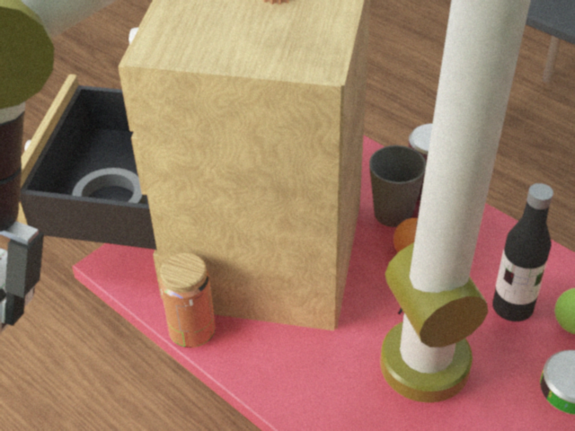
What depth does the camera see pixel (205, 311) at? Answer: 1.25 m
Looking at this photo, what's the depth of the bottle seen at (525, 259)? Answer: 1.22 m
How far is pixel (146, 403) beyond the jar seen at (187, 300) as seen from the camera? Answer: 0.74 m
